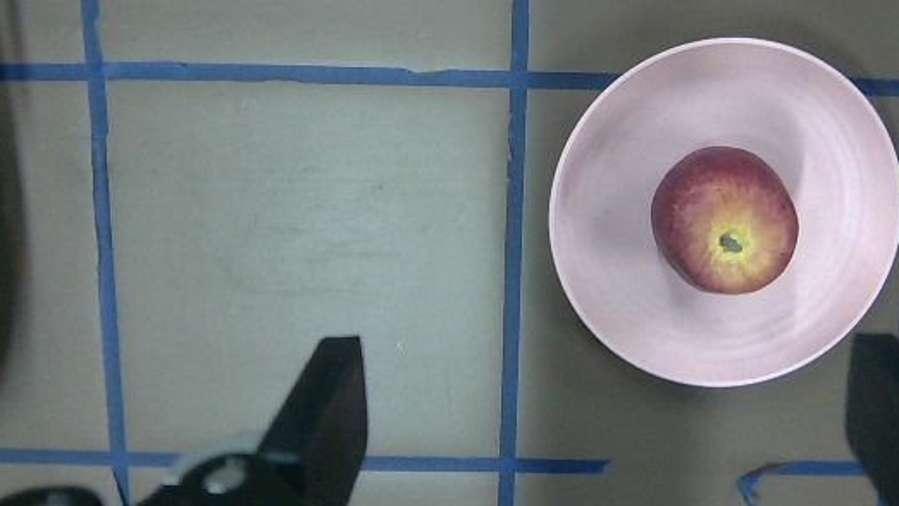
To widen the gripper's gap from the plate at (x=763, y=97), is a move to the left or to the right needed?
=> left
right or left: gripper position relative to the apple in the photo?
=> left
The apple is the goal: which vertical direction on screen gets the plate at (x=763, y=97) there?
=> down
